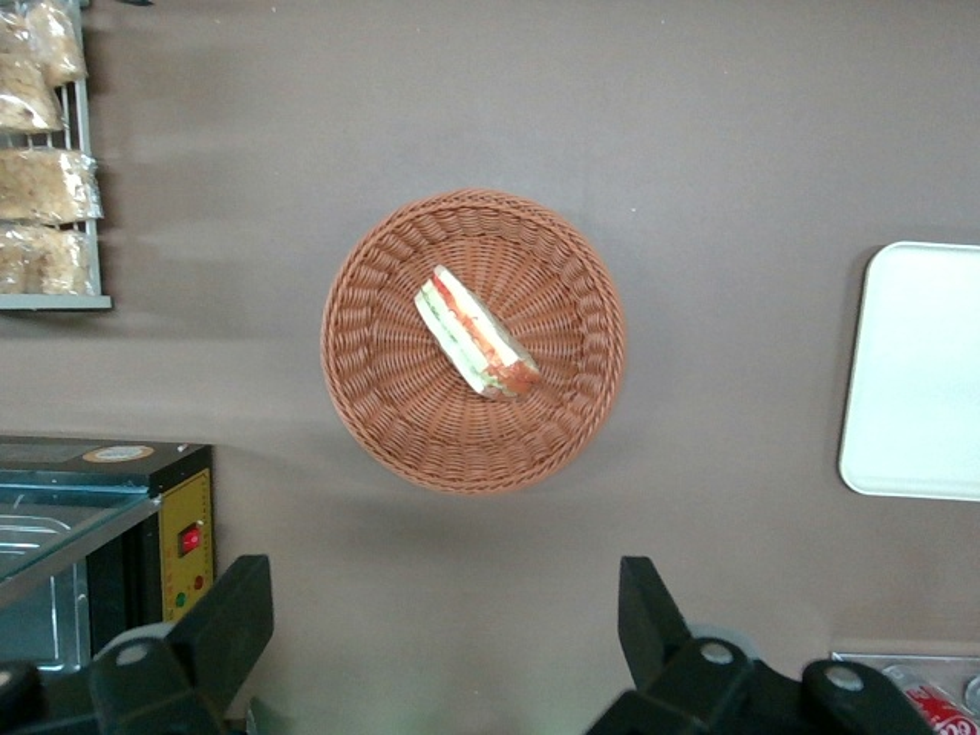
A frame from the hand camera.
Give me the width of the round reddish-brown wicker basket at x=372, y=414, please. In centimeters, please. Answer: 29.0 centimeters
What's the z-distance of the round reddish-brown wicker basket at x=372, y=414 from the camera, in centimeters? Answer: 60.3 centimeters
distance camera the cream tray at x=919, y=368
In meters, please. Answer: 0.618 meters
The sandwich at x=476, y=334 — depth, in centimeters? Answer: 52.0 centimeters
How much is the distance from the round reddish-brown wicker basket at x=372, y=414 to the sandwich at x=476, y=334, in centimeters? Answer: 15.6 centimeters
